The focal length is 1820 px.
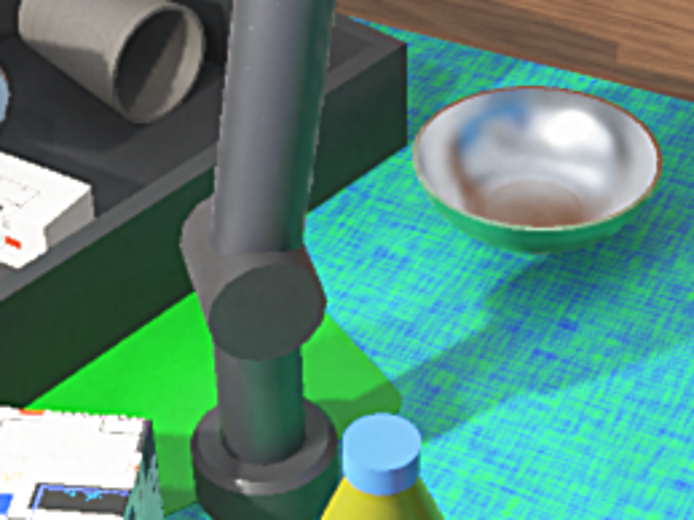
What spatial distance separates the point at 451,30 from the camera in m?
1.352

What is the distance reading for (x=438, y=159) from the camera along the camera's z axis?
42.21 inches

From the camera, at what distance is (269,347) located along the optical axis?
0.806 metres

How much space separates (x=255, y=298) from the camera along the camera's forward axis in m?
0.787

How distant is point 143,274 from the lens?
97.6cm
